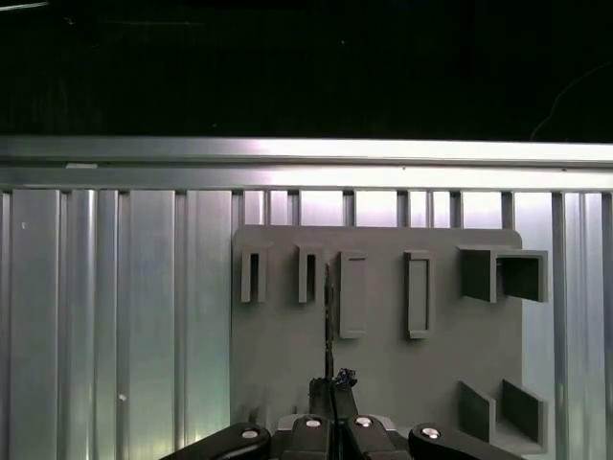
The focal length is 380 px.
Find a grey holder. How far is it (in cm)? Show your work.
Position in the image: (418, 331)
Endpoints: (231, 337), (521, 342)
Span in the image = √((521 - 231)² + (342 - 337)²) = 290 px
Actual span ≈ 20.7 cm
Depth = focal length × actual span / span in the image = 380 × 20.7 / 290 = 27.1 cm
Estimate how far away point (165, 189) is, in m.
0.265
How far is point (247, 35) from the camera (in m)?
1.064
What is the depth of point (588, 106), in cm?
115.0
